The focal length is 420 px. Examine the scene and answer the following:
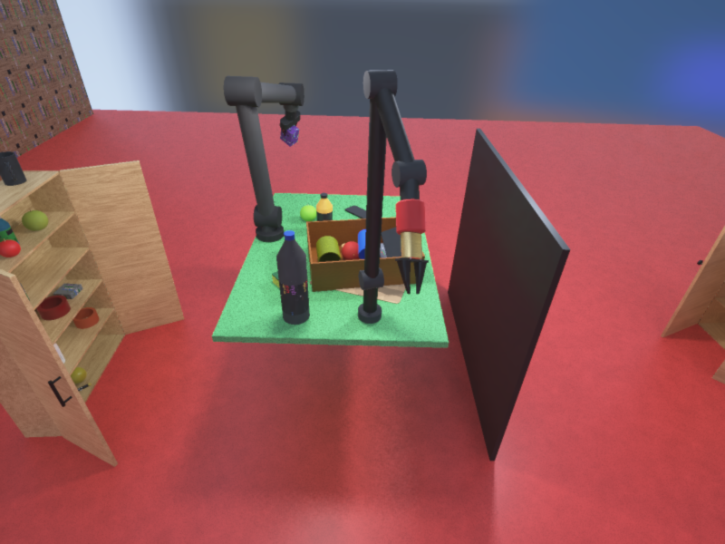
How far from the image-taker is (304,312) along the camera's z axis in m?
1.339

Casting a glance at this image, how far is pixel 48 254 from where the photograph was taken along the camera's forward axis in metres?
1.814

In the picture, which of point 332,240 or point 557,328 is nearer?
point 332,240

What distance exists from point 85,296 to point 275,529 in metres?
1.271

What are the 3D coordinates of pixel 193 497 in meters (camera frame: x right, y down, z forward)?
(-0.604, 0.805, 1.510)

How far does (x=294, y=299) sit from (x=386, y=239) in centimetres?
49.3

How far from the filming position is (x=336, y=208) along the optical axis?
2.044m

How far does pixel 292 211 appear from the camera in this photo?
200.1cm

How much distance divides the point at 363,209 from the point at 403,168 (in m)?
1.066

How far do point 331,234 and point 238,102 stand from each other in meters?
0.593

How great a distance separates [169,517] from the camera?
4.767ft

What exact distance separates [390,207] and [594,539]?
1522 millimetres

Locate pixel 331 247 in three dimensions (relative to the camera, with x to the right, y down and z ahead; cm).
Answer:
(-11.3, -8.7, 152.5)

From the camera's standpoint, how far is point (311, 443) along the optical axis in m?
1.694

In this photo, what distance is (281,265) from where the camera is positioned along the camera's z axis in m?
1.230

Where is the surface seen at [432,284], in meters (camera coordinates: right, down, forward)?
(0.258, 0.045, 1.551)

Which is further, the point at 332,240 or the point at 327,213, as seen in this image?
the point at 327,213

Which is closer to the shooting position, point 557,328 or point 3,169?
point 3,169

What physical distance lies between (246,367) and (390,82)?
150.7 cm

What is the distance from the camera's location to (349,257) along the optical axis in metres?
1.610

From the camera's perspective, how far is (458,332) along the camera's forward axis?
2.240 meters
